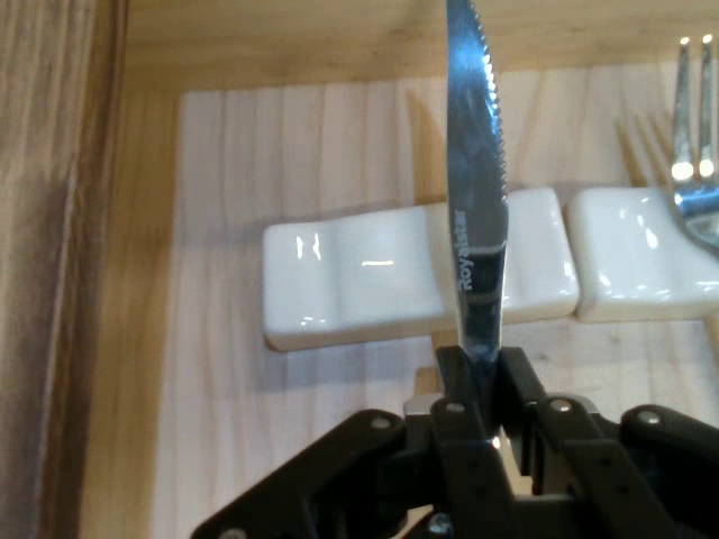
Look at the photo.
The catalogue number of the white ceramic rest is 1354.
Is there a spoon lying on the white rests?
No, there isn't.

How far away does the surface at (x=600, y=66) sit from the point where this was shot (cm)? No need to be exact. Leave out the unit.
27

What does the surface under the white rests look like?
It is pale wood with visible grain lines.

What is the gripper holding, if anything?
The gripper is holding a metal table knife.

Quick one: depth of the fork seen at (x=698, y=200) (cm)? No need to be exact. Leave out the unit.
23

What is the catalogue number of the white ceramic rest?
1354

